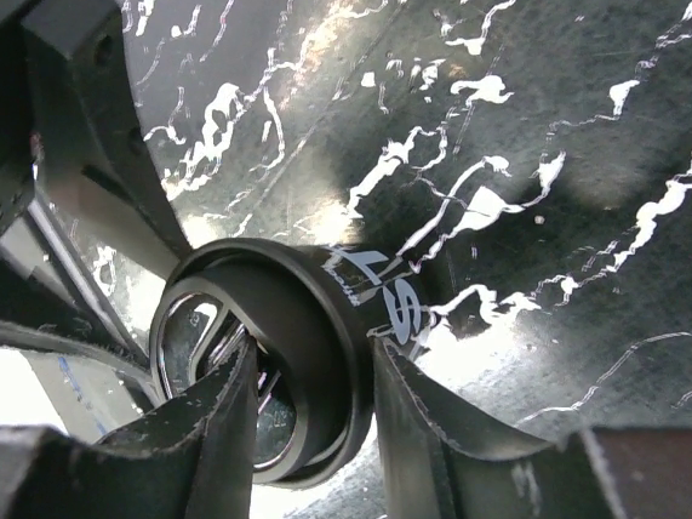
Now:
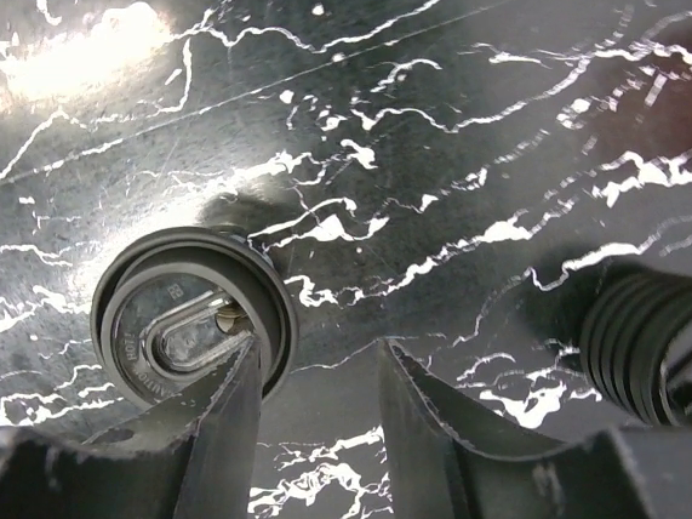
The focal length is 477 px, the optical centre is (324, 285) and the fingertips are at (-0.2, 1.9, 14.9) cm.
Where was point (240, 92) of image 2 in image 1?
[323, 106]
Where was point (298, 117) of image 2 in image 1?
[389, 93]
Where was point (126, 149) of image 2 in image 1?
[256, 221]
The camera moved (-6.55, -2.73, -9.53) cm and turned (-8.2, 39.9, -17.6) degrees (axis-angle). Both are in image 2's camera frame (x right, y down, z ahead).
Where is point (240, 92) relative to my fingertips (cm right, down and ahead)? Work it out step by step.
Match in image 1: (323, 106)
Lens distortion: small
With the camera's turn undone = (323, 106) rotated by (8.2, -39.9, 17.6) degrees = (13, -89)
Parallax in x = 13 - 240 = -227 px
Pixels from centre = 13 - 324 = -311 px
Depth = (focal length * move right - pixels from centre * move ahead) / parallax = (477 * (-6.55) - (-311) * (-9.53)) / (-227) = (-3124.35 - 2963.83) / (-227) = -6088.18 / (-227) = 26.8 cm
Right of the camera = (x - centre x) * depth / focal length = (240 - 324) * 26.8 / 477 = -4.7 cm
Down from the camera = (y - centre y) * depth / focal length = (92 - 285) * 26.8 / 477 = -10.8 cm
Offset = (right, down, depth) - fingertips = (-4.7, -10.8, 26.8) - (-0.2, 1.9, 14.9) = (-4.5, -12.7, 11.9) cm
Would closing now pinch that exact spot? no
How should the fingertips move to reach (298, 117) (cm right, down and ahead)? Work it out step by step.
Match in image 1: (389, 93)
Lens distortion: small
With the camera's turn undone = (389, 93) rotated by (8.2, -39.9, 17.6) degrees = (108, -46)
Parallax in x = 108 - 298 = -190 px
Pixels from centre = 108 - 324 = -216 px
Depth = (focal length * move right - pixels from centre * move ahead) / parallax = (477 * (-6.55) - (-216) * (-9.53)) / (-190) = (-3124.35 - 2058.48) / (-190) = -5182.83 / (-190) = 27.3 cm
Right of the camera = (x - centre x) * depth / focal length = (298 - 324) * 27.3 / 477 = -1.5 cm
Down from the camera = (y - centre y) * depth / focal length = (117 - 285) * 27.3 / 477 = -9.6 cm
Offset = (right, down, depth) - fingertips = (-1.5, -9.6, 27.3) - (-0.2, 1.9, 14.9) = (-1.3, -11.5, 12.4) cm
Would closing now pinch that exact spot? no
